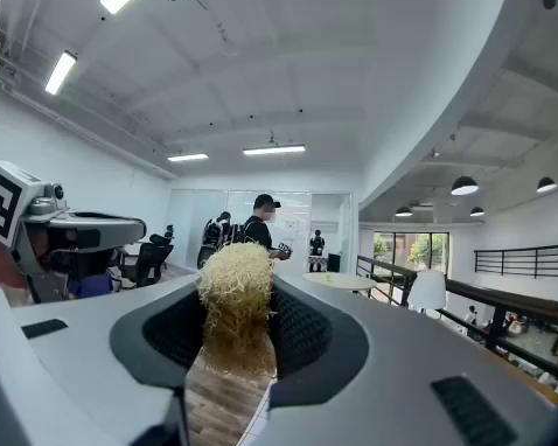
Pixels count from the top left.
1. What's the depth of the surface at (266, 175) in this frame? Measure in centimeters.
447.2 cm
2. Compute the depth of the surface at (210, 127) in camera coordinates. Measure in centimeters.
369.3 cm
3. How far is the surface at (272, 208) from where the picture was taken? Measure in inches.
71.6 in
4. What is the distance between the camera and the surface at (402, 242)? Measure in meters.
6.314 m
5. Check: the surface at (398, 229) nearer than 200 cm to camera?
No
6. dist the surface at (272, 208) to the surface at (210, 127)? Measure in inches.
128.0 in
